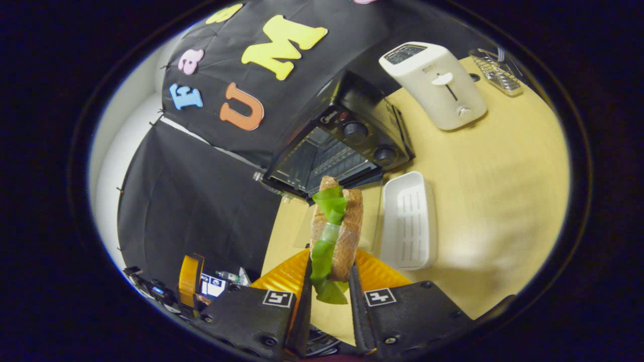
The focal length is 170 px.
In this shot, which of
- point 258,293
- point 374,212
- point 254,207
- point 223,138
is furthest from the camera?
point 254,207

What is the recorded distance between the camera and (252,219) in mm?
1210

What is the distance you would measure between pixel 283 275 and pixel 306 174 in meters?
0.432

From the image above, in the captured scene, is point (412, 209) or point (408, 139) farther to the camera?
point (408, 139)

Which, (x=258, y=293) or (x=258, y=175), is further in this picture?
(x=258, y=175)

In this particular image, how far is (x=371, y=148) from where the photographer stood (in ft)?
0.826

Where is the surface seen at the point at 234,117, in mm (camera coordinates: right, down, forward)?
(-543, -459, 791)

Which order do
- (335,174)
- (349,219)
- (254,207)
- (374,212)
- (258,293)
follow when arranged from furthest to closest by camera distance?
(254,207), (335,174), (374,212), (349,219), (258,293)

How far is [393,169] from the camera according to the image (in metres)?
0.313

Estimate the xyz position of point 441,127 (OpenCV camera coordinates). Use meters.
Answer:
(0.216, -0.119, 0.220)

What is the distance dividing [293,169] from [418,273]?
437 mm

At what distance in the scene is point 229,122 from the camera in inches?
32.84

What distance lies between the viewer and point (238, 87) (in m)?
0.582

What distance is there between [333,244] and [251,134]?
1019 mm

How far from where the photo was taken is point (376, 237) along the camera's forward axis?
26.0cm

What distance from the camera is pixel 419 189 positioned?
22.7 cm

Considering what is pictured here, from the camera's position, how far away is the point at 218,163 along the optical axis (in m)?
1.061

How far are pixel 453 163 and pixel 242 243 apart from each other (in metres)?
1.359

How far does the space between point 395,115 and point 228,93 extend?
32.81 inches

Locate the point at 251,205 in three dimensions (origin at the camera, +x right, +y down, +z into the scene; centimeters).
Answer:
(-57.6, 19.3, 119.4)

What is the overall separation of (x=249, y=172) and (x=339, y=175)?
39.35 inches

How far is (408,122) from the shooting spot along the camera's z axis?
1.086 feet

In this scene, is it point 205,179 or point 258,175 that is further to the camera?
point 205,179
